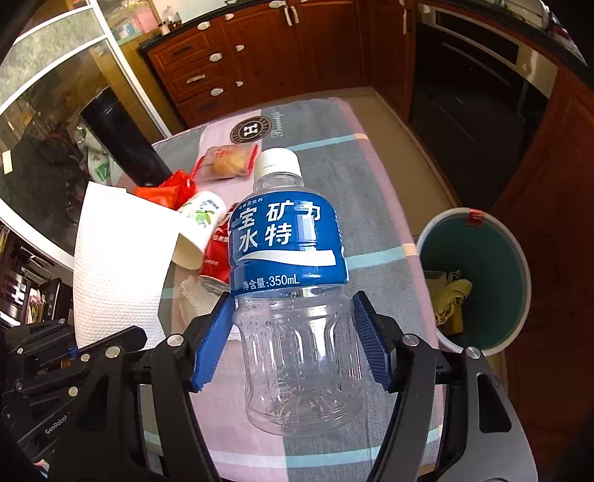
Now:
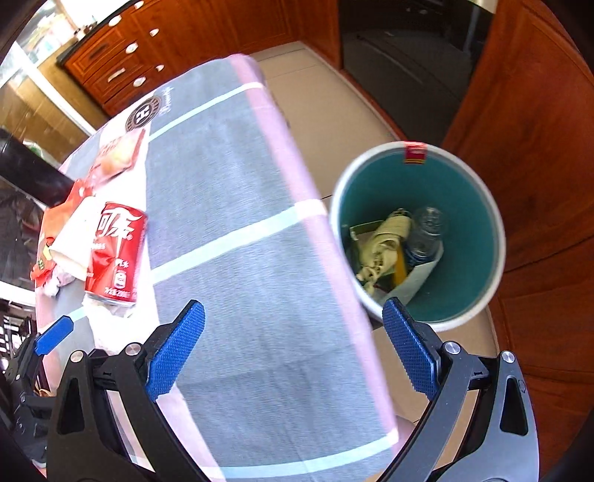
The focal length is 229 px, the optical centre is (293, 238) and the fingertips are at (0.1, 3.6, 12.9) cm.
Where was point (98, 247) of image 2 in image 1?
[222, 240]
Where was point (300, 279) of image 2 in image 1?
[401, 298]
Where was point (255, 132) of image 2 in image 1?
[371, 181]
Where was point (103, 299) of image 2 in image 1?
[227, 286]
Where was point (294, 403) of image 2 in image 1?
[380, 394]
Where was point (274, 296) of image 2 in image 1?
[381, 308]
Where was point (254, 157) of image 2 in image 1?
[371, 201]
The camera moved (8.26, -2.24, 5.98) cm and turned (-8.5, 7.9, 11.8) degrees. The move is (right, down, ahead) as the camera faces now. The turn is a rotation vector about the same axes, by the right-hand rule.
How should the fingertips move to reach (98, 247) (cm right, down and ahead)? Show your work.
In image 1: (222, 240)
Lens distortion: too large to triangulate
Depth ≈ 15.6 cm
Right of the camera ≈ -18.3 cm
Down from the camera ≈ 0.8 cm
From the fingertips = (right, down, depth) - fingertips = (-18.3, 0.8, 15.6) - (0.1, 3.6, 12.9) = (-18.4, -2.8, 2.7) cm
Would closing now pinch that exact spot? no
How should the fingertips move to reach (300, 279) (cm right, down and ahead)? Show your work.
In image 1: (401, 298)
Lens distortion: too large to triangulate
Depth ≈ 17.0 cm
Right of the camera = (x - centre x) · depth / focal length = (300 - 293) · 17.0 / 229 = 0.5 cm
Down from the camera = (y - centre y) · depth / focal length = (279 - 238) · 17.0 / 229 = 3.0 cm
From the fingertips = (right, down, depth) - fingertips = (0.5, 3.0, 17.0) - (0.1, 3.6, 12.9) = (0.4, -0.6, 4.1) cm
Would closing now pinch that exact spot? no
